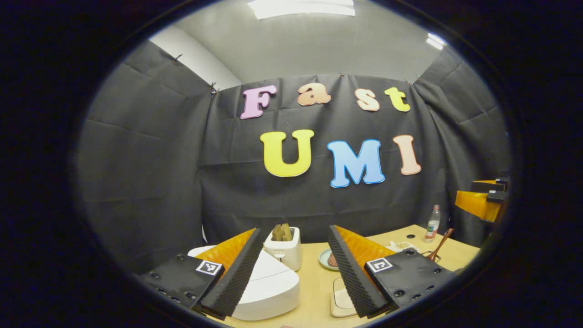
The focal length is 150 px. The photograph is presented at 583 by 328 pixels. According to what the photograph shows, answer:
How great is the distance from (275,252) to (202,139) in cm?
112.0

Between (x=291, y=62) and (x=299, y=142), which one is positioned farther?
(x=291, y=62)

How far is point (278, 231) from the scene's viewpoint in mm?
596

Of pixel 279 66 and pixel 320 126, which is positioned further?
pixel 279 66

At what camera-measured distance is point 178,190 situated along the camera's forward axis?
0.762 meters

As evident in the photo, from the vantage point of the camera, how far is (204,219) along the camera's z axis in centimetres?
93.3

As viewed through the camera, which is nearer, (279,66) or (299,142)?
(299,142)

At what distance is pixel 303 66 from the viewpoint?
2180 millimetres

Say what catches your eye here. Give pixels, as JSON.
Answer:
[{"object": "spoon", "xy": [439, 246]}, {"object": "white rice cooker", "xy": [268, 287]}]

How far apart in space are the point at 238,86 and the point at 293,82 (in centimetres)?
54.7

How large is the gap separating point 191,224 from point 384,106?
1702 mm

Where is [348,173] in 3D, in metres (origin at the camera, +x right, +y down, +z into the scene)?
(0.331, 0.054, 0.827)

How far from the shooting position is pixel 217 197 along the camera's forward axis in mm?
936

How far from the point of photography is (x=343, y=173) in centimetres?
83.0

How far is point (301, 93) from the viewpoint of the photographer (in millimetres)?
983

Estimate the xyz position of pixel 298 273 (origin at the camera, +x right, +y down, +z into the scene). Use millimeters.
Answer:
(22, 521, 459)

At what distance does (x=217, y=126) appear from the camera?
1095mm

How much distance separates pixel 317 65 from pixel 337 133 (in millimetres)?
2280
